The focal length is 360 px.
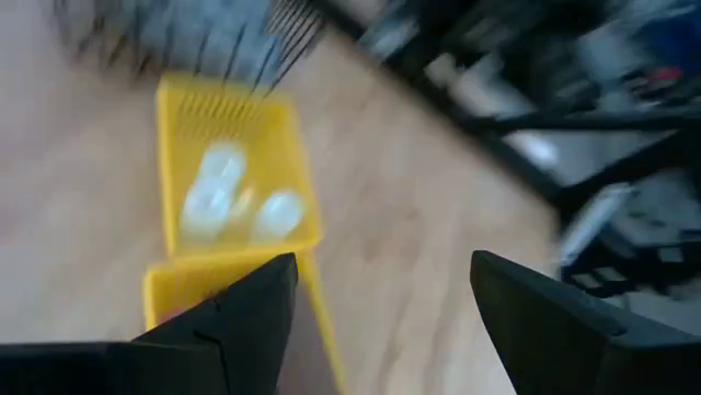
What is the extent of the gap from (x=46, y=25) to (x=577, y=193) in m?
0.67

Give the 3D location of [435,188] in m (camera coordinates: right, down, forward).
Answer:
(0.100, -0.016, 0.432)

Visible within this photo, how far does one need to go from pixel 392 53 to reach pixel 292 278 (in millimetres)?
459

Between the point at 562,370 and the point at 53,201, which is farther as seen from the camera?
the point at 53,201

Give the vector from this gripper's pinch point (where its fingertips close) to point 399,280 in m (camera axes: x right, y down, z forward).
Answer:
(0.035, 0.058, 0.237)

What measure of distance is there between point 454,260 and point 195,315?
1.179 ft

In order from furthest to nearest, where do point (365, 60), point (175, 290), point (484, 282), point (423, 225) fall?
point (365, 60) > point (423, 225) > point (175, 290) > point (484, 282)

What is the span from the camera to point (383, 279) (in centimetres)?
33.9

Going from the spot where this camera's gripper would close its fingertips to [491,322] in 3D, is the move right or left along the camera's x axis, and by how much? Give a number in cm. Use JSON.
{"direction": "right", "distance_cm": 2.7}

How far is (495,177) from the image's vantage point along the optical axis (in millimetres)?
507

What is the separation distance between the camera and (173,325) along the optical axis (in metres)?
0.06

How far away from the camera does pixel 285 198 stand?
0.845 feet

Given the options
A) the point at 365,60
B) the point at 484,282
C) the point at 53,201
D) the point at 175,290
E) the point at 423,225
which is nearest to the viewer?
the point at 484,282

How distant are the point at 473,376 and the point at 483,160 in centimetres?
29.4

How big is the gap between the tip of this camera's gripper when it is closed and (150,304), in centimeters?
15.5

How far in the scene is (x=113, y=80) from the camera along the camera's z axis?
0.957ft

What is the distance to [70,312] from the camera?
0.706 feet

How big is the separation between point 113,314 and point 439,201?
1.097 ft

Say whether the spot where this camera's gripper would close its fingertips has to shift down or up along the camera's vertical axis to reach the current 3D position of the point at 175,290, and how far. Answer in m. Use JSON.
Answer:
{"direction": "down", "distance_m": 0.032}

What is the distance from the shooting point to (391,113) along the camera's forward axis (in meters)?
0.45

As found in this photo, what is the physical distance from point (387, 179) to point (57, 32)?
32.2cm

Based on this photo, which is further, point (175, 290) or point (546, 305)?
point (175, 290)

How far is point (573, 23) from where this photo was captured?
0.31 meters

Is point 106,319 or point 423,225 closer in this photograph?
point 106,319

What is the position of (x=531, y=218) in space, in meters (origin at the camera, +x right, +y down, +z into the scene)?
(0.255, 0.025, 0.506)

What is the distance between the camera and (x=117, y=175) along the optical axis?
26.2 cm

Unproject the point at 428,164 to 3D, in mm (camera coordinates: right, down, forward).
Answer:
(95, -47, 447)
